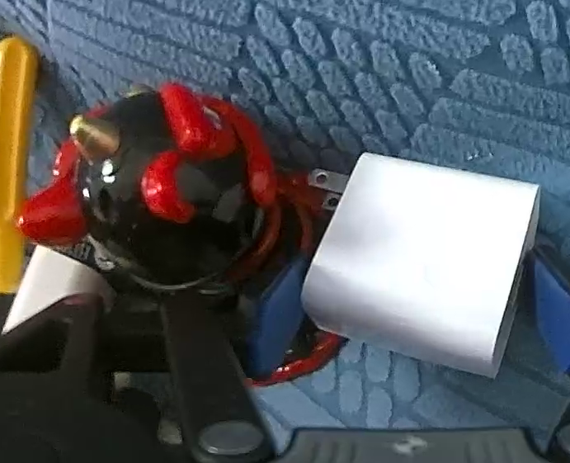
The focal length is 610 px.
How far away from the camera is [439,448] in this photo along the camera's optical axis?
5.7 centimetres

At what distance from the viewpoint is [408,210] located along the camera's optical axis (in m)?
0.131

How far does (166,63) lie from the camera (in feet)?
0.557

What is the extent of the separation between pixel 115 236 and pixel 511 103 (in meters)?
0.110

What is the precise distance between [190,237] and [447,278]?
6.4cm

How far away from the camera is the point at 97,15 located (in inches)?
6.26

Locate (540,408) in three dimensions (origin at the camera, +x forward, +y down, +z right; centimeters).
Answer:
(14.7, 5.0, 6.5)

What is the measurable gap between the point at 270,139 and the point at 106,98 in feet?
0.188

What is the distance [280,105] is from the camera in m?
0.175

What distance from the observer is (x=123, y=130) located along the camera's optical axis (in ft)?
0.467

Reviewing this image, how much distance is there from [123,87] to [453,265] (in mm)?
118

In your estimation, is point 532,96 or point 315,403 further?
point 315,403

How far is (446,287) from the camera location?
0.400 feet

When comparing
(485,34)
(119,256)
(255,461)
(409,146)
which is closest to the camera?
(255,461)

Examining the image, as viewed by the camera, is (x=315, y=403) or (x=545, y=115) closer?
(x=545, y=115)

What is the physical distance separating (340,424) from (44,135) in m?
0.141

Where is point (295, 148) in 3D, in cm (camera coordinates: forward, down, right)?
(18.9, -2.6, 0.3)

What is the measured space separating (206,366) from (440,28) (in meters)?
0.099

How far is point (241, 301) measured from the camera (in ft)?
0.353

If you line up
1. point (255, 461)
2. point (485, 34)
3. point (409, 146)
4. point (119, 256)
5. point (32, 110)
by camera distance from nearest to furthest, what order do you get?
point (255, 461)
point (485, 34)
point (119, 256)
point (409, 146)
point (32, 110)

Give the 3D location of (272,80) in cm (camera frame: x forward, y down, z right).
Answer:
(16.6, -4.2, -0.4)

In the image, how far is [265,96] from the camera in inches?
6.75

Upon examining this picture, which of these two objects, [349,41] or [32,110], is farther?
[32,110]
